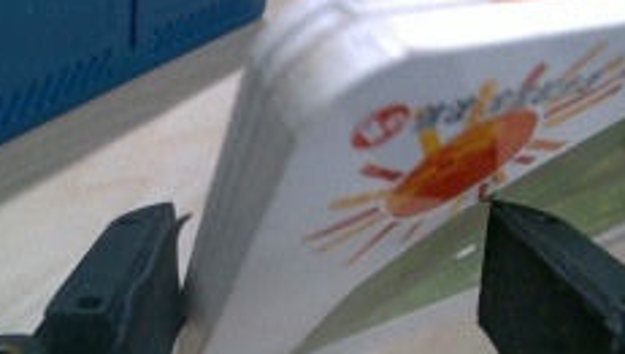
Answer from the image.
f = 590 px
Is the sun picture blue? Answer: No, it's orange.
Please compute the straight-line distance between the surface at [209, 1] and the point at [458, 152]. Answer: 0.180 m
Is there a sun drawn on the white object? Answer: Yes, there is.
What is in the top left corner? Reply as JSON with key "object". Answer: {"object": "blue slotted plastic item, perhaps a basket or crate"}
